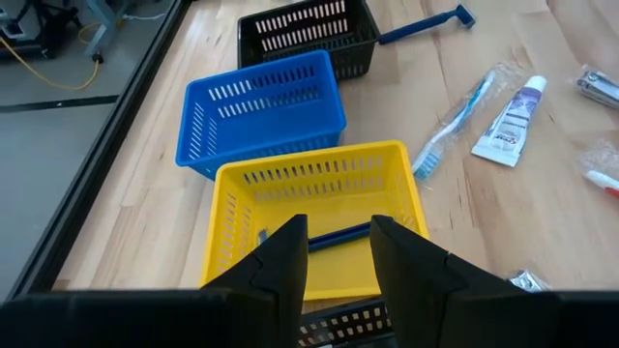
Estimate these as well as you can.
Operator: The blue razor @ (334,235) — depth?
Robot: 26.1 centimeters.
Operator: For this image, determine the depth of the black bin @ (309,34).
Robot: 41.1 centimeters.
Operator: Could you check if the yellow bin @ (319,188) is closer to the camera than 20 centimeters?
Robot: No.
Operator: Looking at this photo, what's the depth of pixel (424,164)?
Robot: 27.8 centimeters.
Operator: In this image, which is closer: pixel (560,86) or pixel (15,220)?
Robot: Pixel (560,86).
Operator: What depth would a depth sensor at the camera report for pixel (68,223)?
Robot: 31.5 centimeters.
